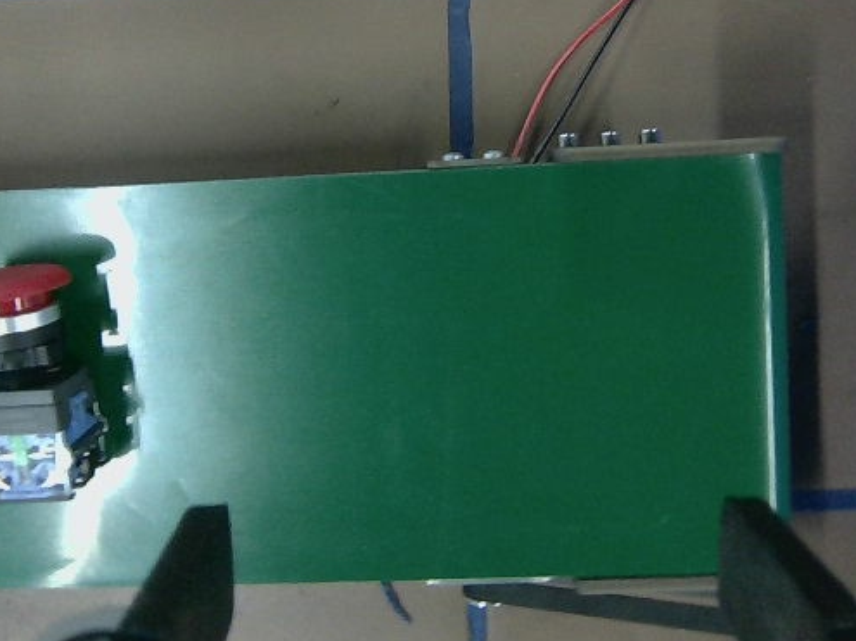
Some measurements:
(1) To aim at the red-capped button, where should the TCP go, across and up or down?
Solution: Left by 14.8 centimeters; up by 2.3 centimeters
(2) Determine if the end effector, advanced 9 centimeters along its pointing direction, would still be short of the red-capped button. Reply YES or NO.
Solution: YES
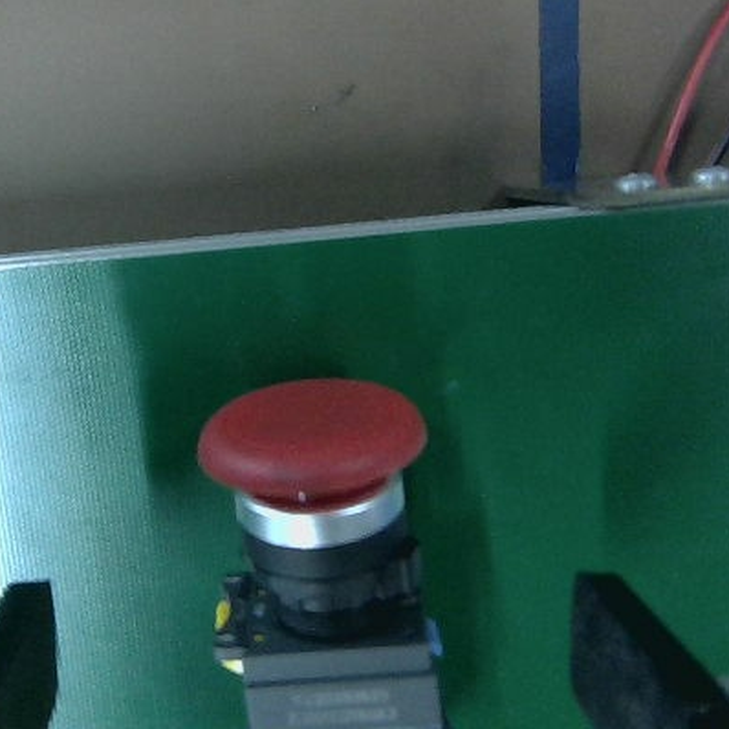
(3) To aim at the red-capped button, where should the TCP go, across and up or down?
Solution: Right by 0.1 centimeters; up by 3.3 centimeters
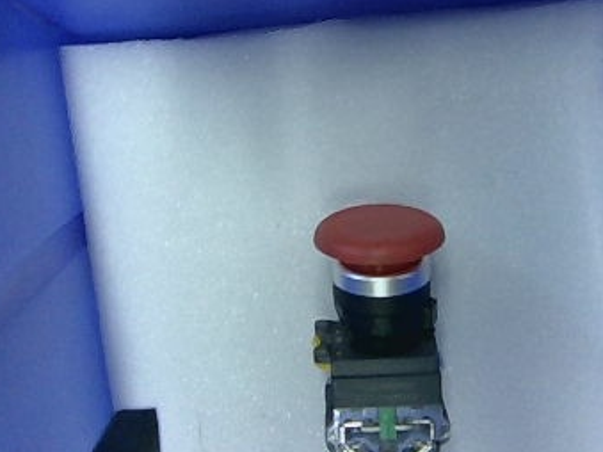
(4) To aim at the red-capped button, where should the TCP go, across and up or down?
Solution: Left by 0.7 centimeters; up by 1.8 centimeters
